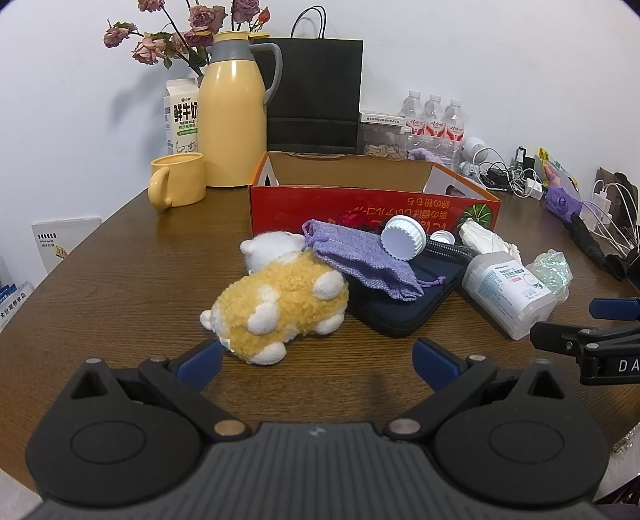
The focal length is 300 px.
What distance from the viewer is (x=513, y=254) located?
318mm

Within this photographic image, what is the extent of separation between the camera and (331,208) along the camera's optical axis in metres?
0.34

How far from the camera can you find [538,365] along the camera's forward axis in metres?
0.08

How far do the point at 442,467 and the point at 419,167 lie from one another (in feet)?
1.91

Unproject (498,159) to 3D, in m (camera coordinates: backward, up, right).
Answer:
(-0.778, 0.343, 0.568)

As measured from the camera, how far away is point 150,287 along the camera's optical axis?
0.887ft

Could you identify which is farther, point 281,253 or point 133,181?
point 133,181

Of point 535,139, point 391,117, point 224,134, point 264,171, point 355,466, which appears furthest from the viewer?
point 535,139

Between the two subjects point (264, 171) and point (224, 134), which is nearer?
point (264, 171)

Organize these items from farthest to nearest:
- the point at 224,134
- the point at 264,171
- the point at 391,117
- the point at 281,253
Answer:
the point at 391,117
the point at 224,134
the point at 264,171
the point at 281,253

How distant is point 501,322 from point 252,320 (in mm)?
212

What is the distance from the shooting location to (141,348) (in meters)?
0.20

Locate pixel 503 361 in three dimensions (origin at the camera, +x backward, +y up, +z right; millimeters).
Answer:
(-205, -78, 154)

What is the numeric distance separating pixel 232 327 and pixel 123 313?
0.462 feet

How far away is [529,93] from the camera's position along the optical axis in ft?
2.17

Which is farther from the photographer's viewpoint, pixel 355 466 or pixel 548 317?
pixel 548 317

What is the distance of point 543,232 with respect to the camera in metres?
0.47

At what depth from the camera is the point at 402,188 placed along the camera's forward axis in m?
0.56

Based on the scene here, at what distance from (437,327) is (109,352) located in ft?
0.91

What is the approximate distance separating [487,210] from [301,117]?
0.47 meters

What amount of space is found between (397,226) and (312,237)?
8.2 cm

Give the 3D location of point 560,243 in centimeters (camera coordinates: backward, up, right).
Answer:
(-43.3, 4.6, 46.4)

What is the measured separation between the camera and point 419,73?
661 millimetres
